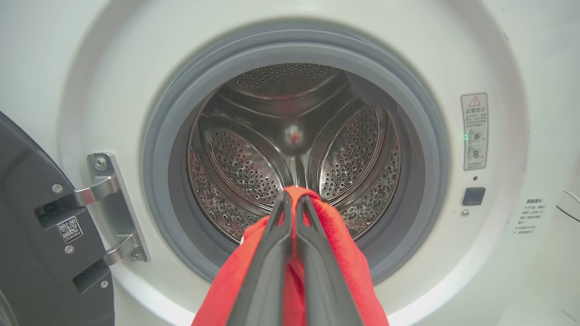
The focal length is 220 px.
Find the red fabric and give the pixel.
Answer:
(347, 265)

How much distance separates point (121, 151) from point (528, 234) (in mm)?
408

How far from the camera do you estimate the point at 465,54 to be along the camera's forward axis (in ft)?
0.57

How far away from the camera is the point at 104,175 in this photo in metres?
0.20

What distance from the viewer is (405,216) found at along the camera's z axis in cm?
24.3

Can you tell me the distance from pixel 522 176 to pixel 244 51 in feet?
0.90

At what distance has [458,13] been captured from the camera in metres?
0.16

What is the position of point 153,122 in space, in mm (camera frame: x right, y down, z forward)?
(-118, -43, 188)

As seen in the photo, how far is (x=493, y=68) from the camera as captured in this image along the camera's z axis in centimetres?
17.5

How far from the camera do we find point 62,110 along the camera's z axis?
6.93 inches

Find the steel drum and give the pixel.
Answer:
[253, 153]

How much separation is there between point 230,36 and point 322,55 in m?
0.07

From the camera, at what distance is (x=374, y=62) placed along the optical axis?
18.0 cm

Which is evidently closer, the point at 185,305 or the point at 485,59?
the point at 485,59

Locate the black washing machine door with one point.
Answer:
(26, 235)

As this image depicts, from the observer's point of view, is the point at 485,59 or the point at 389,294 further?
the point at 389,294

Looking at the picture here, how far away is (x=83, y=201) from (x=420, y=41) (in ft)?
1.00

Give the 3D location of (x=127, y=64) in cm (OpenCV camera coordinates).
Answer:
(-13.1, -8.7, 17.2)

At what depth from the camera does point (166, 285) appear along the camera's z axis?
10.07 inches
